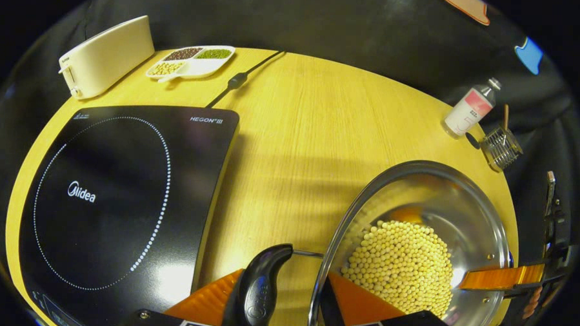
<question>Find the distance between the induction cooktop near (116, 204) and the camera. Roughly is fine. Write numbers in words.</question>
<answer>one hundred twenty-eight millimetres</answer>
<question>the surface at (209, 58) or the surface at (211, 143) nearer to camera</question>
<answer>the surface at (211, 143)</answer>
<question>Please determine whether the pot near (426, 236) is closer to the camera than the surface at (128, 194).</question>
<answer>no</answer>
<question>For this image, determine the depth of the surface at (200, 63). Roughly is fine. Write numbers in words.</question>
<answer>three hundred twenty-four millimetres</answer>
